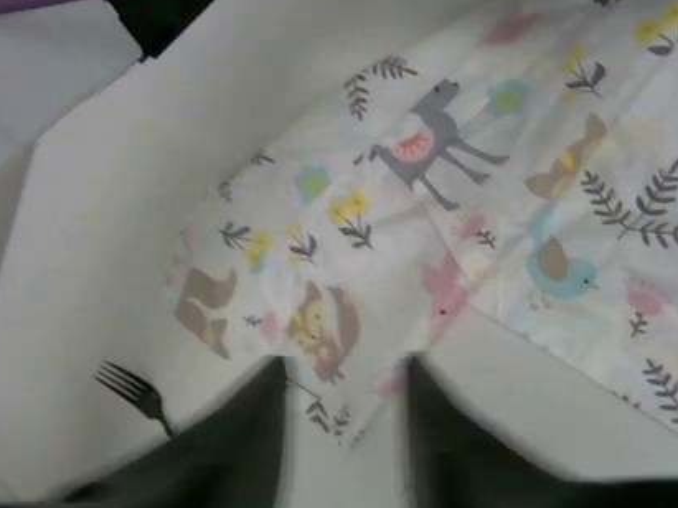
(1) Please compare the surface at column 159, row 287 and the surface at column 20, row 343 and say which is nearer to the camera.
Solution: The surface at column 159, row 287.
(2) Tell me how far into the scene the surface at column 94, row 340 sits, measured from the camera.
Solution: 55.1 centimetres.
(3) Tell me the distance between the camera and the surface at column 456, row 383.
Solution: 36.8 centimetres.
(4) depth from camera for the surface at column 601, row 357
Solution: 32.6 centimetres.
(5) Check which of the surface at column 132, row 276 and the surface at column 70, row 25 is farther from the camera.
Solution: The surface at column 132, row 276.
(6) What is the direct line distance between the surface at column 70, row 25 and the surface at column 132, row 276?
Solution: 32.5 centimetres.
